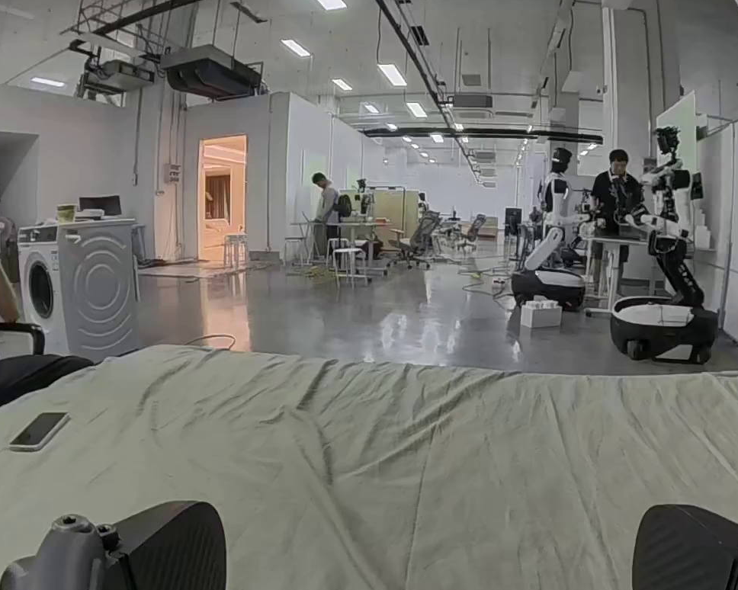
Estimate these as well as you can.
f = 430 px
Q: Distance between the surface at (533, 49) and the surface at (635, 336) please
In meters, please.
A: 6.423 meters
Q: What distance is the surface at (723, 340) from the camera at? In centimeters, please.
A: 256.1 centimeters
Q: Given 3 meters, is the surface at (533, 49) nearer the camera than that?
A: No
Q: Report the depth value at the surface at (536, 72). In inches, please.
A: 270.0 inches
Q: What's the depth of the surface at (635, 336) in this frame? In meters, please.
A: 2.348 meters
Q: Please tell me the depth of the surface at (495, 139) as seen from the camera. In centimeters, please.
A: 680.5 centimeters
